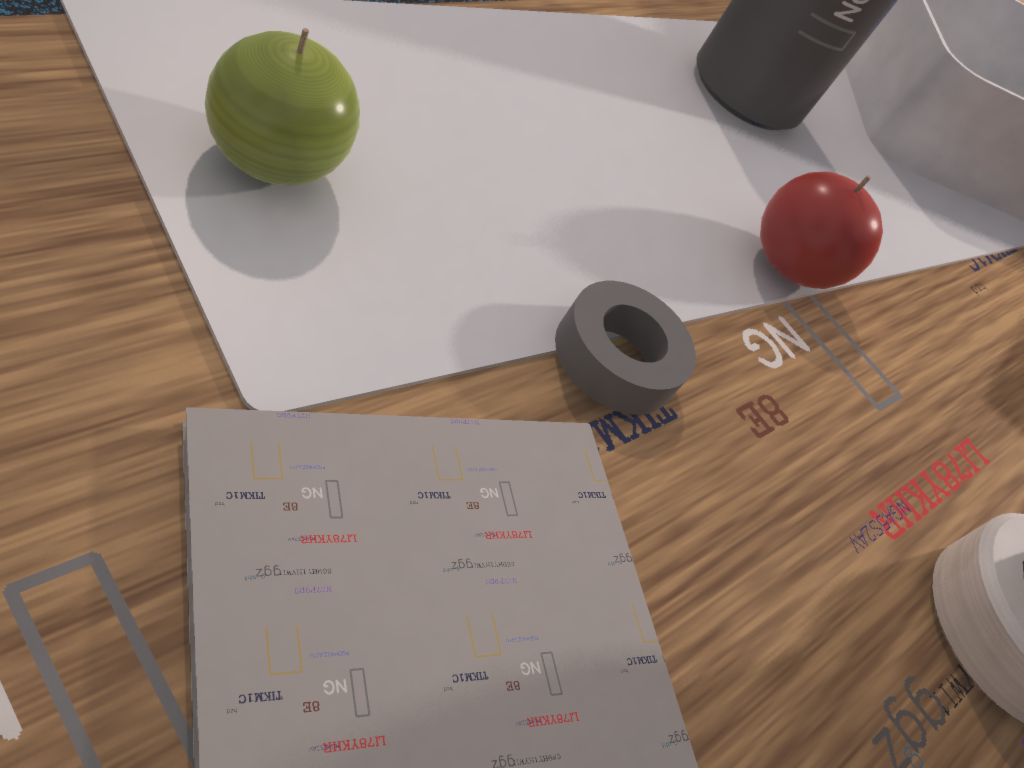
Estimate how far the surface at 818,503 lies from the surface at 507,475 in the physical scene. 6.3 inches
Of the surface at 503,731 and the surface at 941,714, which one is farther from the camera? The surface at 941,714
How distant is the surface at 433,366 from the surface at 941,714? 9.8 inches
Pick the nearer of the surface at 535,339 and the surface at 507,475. The surface at 507,475
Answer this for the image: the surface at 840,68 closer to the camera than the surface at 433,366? No
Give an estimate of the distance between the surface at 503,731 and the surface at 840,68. 18.5 inches
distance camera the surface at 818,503 16.5 inches
